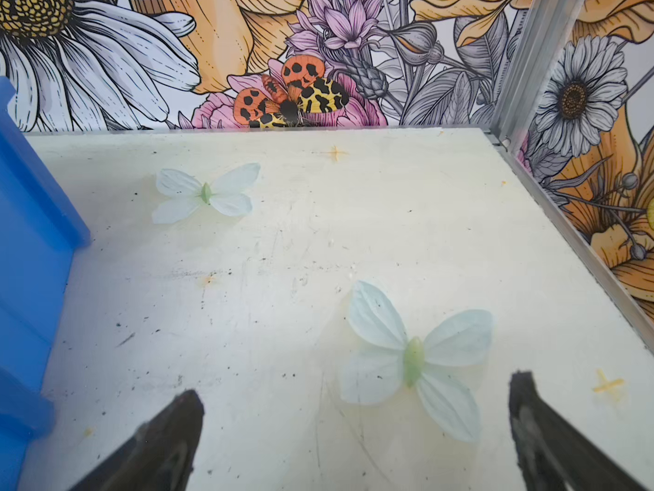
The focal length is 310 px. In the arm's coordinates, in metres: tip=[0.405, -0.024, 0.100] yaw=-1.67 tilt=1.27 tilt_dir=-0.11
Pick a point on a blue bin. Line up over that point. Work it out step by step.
Blue bin: at (1, 225)
Going straight down, the gripper lands at: (347, 474)
Offset right in the picture ≈ -0.200 m
Offset up in the picture ≈ 0.098 m
Picture right, in the arm's axes = (cos(yaw), sin(yaw)) = (cos(-1.67), sin(-1.67)) = (-0.099, -0.995)
Picture up, in the arm's axes = (-sin(yaw), cos(yaw)) = (0.995, -0.099)
Move = offset right × picture right + offset up × picture up = -0.200 × (-0.099, -0.995) + 0.098 × (0.995, -0.099) = (0.117, 0.189) m
Target = tip + move = (0.405, -0.024) + (0.117, 0.189) = (0.522, 0.165) m
Distance to move = √(0.117² + 0.189²) = 0.222 m
Lined up before moving (within 0.02 m)? 0.222 ≥ 0.02, so no
